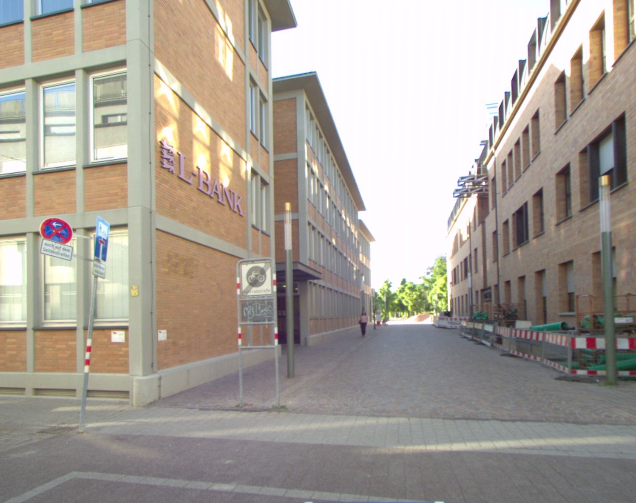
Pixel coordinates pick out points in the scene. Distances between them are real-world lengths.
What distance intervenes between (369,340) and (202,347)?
1536 cm

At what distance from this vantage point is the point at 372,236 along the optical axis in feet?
188

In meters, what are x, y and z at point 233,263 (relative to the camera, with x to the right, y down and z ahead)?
(-2.55, 0.40, 11.54)

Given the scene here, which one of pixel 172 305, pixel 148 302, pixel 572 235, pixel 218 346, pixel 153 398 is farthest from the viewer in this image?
pixel 572 235

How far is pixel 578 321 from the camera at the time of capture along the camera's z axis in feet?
33.2

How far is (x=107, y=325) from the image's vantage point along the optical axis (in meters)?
7.42

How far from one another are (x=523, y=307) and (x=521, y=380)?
14.0 metres

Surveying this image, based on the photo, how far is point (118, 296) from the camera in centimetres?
744

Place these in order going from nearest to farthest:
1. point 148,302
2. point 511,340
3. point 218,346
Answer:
1. point 148,302
2. point 218,346
3. point 511,340

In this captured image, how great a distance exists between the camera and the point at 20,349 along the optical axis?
7.59m

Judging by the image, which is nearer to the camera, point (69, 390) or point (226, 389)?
point (69, 390)

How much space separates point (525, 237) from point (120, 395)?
22021 millimetres

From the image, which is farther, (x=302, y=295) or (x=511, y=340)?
(x=302, y=295)

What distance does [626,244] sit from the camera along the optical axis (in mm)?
11603

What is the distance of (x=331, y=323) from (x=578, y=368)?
1711 centimetres

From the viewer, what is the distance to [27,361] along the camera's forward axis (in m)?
7.51

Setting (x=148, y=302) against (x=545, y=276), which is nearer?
(x=148, y=302)

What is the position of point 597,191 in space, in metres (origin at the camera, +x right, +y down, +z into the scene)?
(9.43, -1.92, 13.80)

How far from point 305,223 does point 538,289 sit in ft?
39.4

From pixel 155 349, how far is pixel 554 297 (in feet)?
53.8

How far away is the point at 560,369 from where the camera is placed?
10326 millimetres

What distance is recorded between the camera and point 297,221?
20625mm

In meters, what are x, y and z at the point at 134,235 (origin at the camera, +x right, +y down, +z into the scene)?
(-3.44, -0.26, 7.26)
